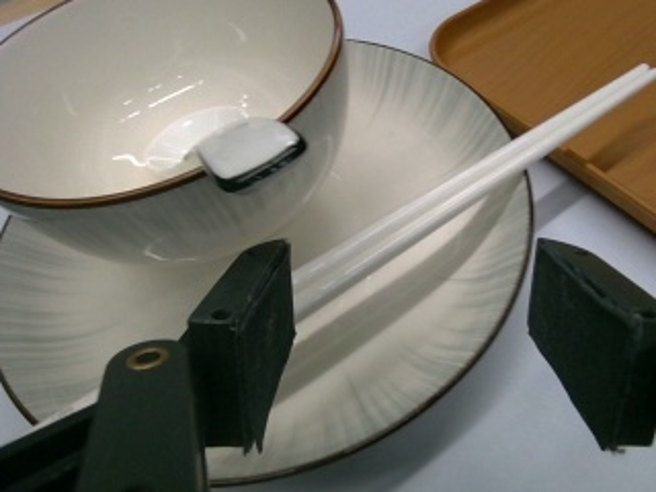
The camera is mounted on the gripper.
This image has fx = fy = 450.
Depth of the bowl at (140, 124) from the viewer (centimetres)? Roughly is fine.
Seen from the camera, the bowl at (140, 124) lies at a depth of 17 cm.
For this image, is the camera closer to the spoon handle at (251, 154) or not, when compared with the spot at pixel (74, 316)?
yes
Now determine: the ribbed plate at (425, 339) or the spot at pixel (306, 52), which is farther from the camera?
Comparing the spot at pixel (306, 52) and the ribbed plate at (425, 339), the more distant object is the spot at pixel (306, 52).
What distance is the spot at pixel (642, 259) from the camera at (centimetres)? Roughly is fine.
The distance from the camera to the spot at pixel (642, 259) is 15 cm.
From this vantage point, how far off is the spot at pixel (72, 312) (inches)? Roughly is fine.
From where the picture was taken, the spot at pixel (72, 312) is about 6 in away.
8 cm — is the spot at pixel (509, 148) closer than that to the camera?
no
